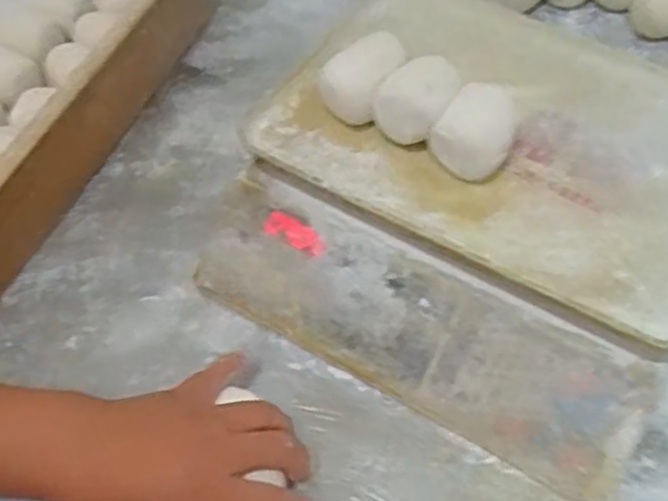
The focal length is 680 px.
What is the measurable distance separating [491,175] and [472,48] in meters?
0.130

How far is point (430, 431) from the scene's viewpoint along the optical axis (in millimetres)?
463

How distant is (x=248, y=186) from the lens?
505 mm

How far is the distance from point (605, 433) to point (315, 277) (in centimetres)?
22.0

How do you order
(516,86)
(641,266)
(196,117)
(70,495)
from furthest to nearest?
1. (196,117)
2. (516,86)
3. (641,266)
4. (70,495)

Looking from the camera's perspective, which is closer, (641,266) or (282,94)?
(641,266)

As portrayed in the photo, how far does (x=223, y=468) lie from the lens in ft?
1.278

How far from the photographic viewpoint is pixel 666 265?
1.371 ft

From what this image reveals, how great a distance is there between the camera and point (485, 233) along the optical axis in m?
0.440

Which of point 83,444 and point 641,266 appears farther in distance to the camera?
point 641,266

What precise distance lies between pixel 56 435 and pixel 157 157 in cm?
30.7

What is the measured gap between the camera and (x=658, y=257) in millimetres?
421

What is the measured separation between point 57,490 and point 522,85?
0.418 metres

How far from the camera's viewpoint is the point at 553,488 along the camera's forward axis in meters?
0.431

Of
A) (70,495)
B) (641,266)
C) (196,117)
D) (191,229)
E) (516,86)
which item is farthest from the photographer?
(196,117)

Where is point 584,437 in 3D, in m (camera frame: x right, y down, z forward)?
(0.160, 0.120, 0.419)

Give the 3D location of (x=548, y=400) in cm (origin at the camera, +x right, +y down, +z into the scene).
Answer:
(13.8, 9.7, 42.4)

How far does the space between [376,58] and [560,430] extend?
279mm

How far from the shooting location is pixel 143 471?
378 mm

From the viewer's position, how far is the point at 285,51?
2.230 ft

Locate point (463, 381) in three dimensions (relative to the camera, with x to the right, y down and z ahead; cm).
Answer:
(8.8, 8.8, 44.7)

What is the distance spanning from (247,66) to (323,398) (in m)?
0.356

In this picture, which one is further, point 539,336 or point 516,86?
point 516,86
